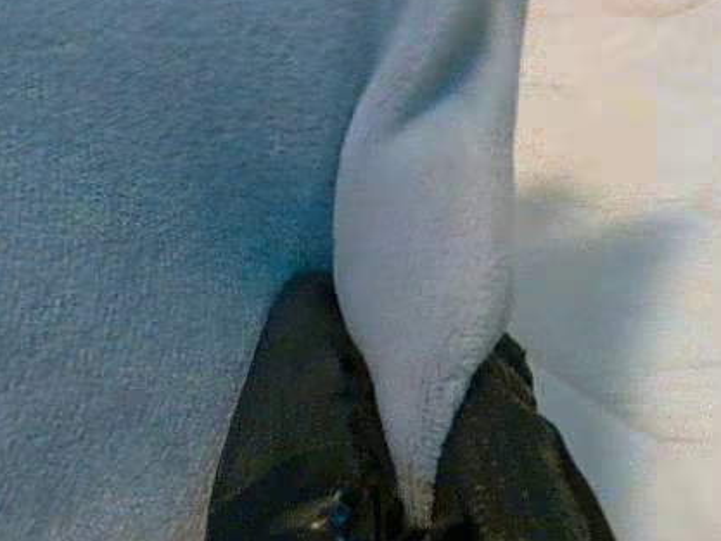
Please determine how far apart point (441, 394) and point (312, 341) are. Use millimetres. 16
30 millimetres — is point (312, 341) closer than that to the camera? no
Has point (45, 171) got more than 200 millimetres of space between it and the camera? no
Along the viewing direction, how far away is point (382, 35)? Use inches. 3.6
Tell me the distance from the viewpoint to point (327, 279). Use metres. 0.088
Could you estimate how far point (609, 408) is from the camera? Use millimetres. 197
